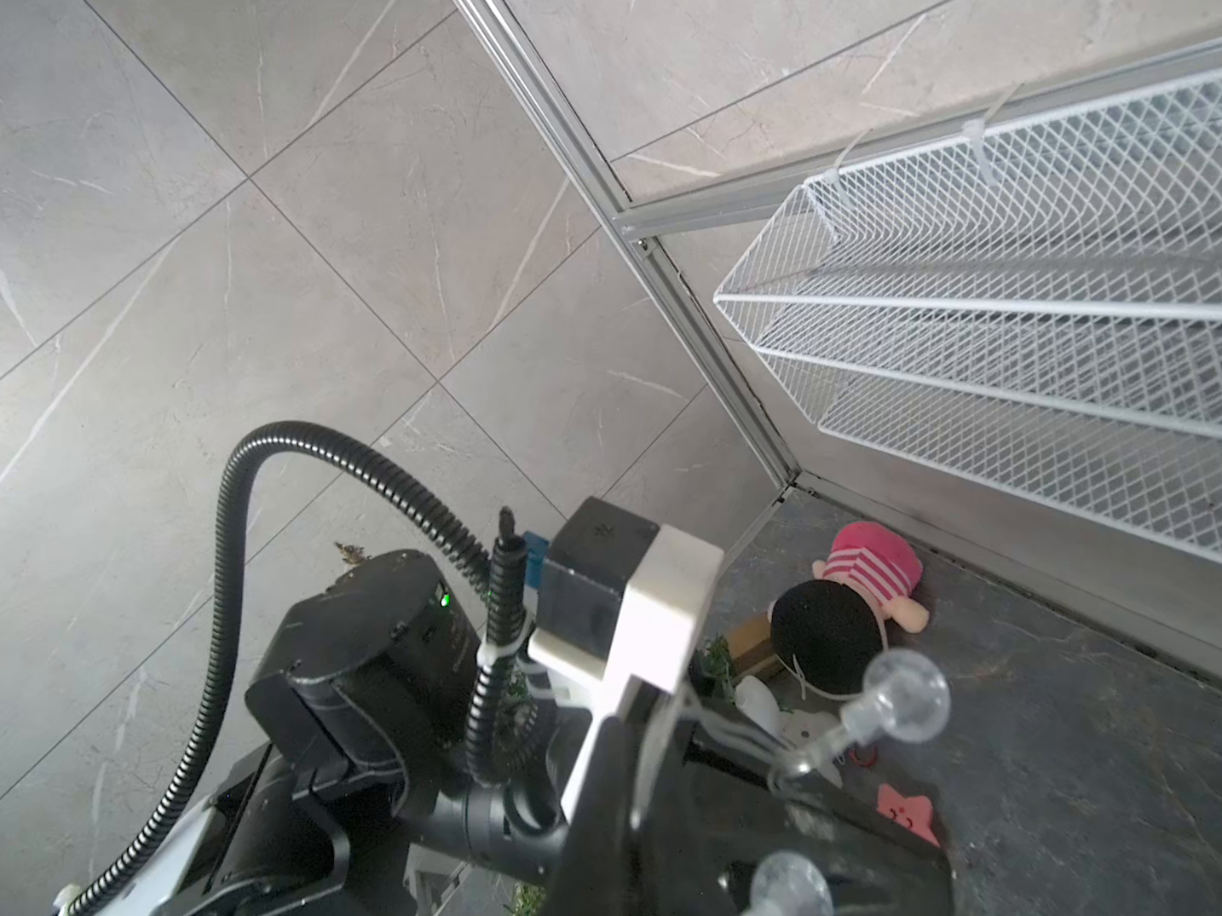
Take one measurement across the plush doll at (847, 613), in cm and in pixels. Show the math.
Physical size ≈ 17.4 cm
Edge pixels: (791, 671), (912, 548)
Apparent size = √((912 - 791)² + (671 - 548)²) = 173 px
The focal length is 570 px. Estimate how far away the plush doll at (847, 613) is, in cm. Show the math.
Depth = focal length · physical size / apparent size = 570 · 17.4 / 173 = 57.3 cm
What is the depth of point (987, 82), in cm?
28.3
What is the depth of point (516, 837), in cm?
19.2
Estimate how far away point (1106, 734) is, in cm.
43.1
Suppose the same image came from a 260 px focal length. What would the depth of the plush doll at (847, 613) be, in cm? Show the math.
Depth = focal length · physical size / apparent size = 260 · 17.4 / 173 = 26.2 cm
